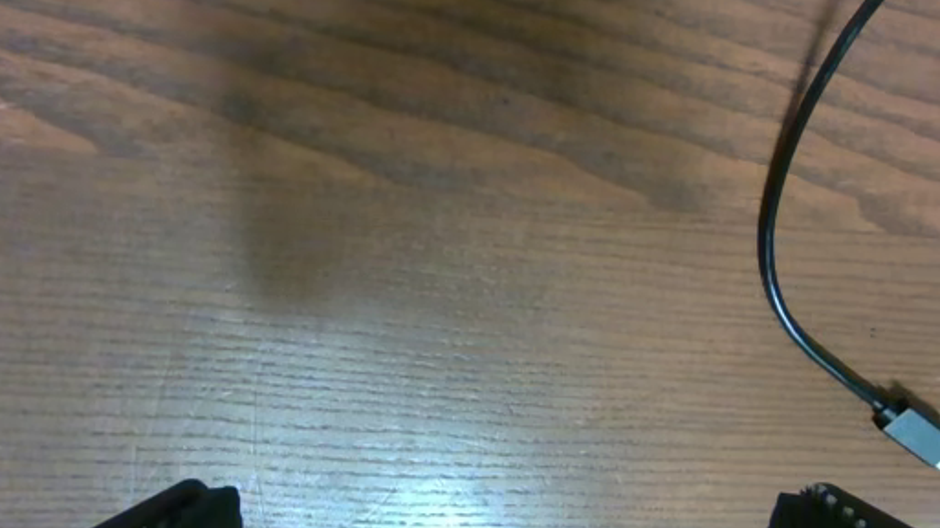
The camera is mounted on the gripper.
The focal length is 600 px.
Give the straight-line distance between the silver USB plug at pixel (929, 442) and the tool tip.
0.198m.

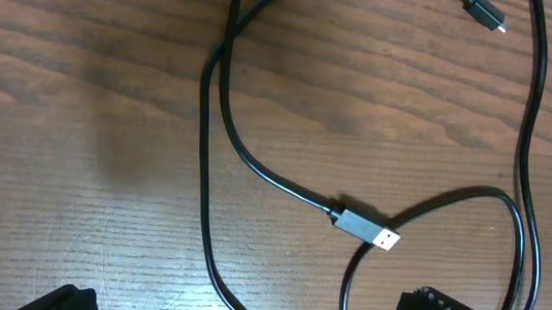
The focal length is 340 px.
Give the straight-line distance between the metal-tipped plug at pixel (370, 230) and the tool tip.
0.125m.

